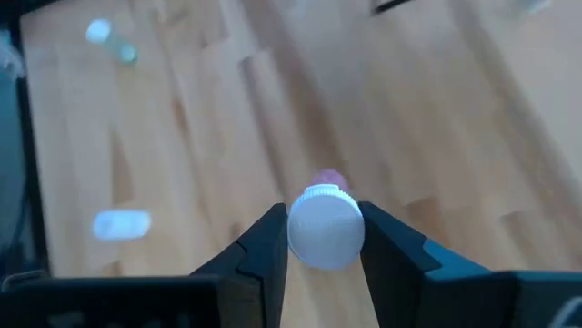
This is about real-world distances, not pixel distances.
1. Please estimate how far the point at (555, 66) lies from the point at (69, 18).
roughly 0.669 m
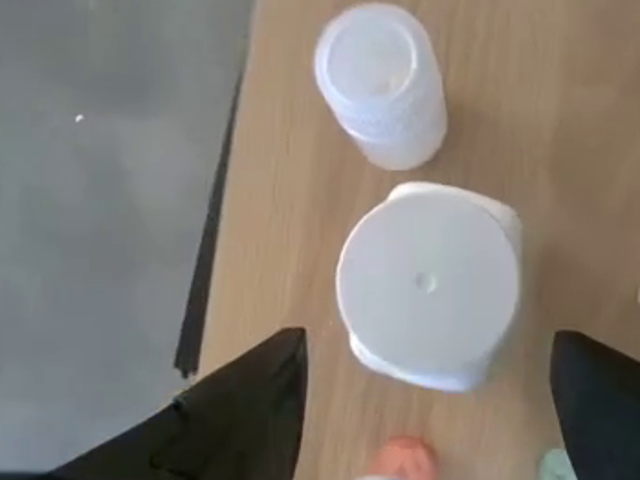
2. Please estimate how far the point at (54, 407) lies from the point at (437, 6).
roughly 1.390 m
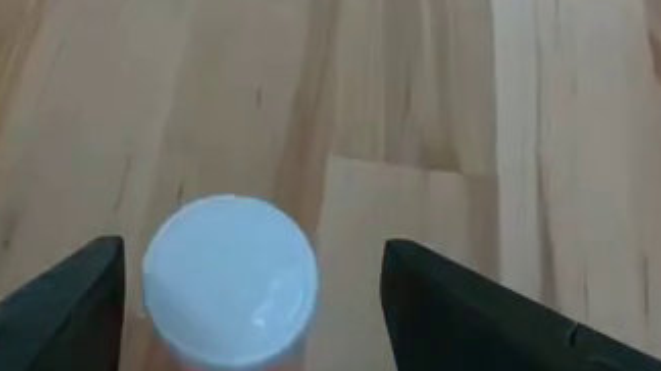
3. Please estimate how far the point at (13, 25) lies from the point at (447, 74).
roughly 0.126 m
